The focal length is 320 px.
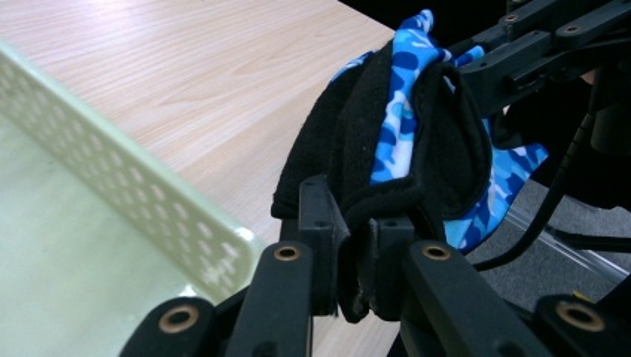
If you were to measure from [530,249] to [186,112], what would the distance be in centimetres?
118.6

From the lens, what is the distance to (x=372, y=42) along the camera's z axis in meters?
0.458

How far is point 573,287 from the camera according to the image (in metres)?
1.010

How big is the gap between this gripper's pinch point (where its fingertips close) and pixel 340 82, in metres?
0.040

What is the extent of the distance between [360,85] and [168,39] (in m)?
0.330

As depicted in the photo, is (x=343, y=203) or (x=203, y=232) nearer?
(x=343, y=203)

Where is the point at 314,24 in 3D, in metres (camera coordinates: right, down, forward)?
(0.001, -0.217, 0.453)

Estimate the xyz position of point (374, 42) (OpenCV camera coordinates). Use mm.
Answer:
(86, -194, 460)

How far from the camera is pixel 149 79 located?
29.9 centimetres

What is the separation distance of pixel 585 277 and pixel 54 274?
138.0 centimetres

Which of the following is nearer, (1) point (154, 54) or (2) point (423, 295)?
(2) point (423, 295)

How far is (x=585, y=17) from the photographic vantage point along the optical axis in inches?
4.94

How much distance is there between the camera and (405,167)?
83 mm

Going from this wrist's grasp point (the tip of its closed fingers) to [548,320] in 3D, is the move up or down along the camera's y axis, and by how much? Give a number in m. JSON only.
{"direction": "down", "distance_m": 0.016}

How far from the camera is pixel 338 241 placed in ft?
0.262

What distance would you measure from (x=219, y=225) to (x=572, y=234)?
1347 mm

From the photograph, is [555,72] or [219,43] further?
[219,43]

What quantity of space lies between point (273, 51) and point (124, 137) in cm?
27.0

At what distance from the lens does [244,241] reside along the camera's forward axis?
12.8 centimetres

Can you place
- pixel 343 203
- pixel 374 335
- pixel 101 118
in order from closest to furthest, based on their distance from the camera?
pixel 343 203 < pixel 101 118 < pixel 374 335

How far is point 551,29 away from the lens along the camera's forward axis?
0.475 ft

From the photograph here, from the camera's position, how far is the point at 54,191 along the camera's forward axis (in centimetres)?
20.7

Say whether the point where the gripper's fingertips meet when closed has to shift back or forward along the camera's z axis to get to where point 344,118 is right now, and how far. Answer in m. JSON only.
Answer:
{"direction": "back", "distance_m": 0.018}

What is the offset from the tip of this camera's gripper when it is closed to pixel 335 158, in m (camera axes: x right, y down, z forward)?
(-0.004, -0.012, -0.018)

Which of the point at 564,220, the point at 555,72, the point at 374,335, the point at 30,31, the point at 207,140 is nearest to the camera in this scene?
the point at 555,72

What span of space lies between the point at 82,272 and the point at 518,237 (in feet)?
4.068

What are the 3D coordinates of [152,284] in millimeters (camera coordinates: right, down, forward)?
(-93, 62, 185)
